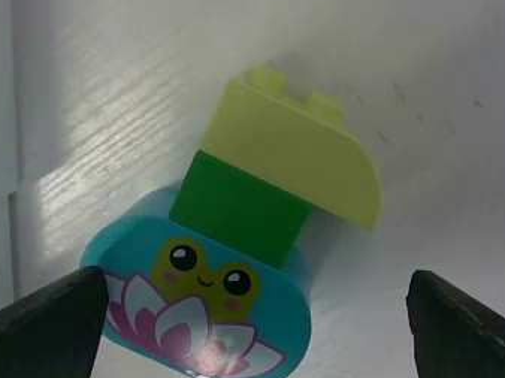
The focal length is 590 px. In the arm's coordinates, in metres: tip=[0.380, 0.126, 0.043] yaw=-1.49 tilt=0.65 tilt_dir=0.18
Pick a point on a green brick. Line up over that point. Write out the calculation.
Green brick: at (226, 203)
Where the gripper would land: (255, 284)
Error right in the picture ~ -0.006 m
Error up in the picture ~ 0.022 m
Picture right, in the arm's axes = (cos(yaw), sin(yaw)) = (cos(-1.49), sin(-1.49)) = (0.081, -0.997)
Picture up, in the arm's axes = (-sin(yaw), cos(yaw)) = (0.997, 0.081)
Move = error right * picture right + error up * picture up = -0.006 * (0.081, -0.997) + 0.022 * (0.997, 0.081) = (0.021, 0.008) m
Goal = tip + move = (0.380, 0.126) + (0.021, 0.008) = (0.401, 0.134) m
Distance to move = sqrt(0.021**2 + 0.008**2) = 0.022 m
Lined up before the move (within 0.02 m)? 0.022 >= 0.02, so no
